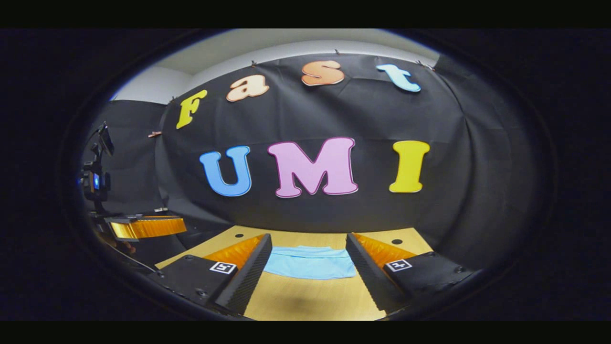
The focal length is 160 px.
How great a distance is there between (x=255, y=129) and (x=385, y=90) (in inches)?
25.69

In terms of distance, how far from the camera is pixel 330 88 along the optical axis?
0.563m

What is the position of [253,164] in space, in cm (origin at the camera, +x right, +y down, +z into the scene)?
(-25.4, -6.4, 70.2)

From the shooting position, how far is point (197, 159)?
65.6 centimetres

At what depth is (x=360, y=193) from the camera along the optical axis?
2.203 ft

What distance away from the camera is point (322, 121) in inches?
24.44

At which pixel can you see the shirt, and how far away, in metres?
(310, 262), 0.567 metres

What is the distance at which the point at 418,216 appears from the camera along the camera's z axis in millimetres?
666

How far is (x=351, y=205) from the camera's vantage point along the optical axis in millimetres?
696

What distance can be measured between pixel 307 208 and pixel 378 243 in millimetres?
636

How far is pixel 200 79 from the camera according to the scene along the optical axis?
23.79 inches

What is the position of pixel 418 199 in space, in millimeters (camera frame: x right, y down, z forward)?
(598, 145, 637)

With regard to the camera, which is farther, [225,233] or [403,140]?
[225,233]

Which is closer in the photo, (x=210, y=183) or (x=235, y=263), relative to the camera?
(x=235, y=263)

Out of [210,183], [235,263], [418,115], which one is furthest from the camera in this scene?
[210,183]

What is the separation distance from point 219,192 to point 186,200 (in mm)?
274

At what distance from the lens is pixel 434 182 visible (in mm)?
584

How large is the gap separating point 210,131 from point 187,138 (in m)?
0.155
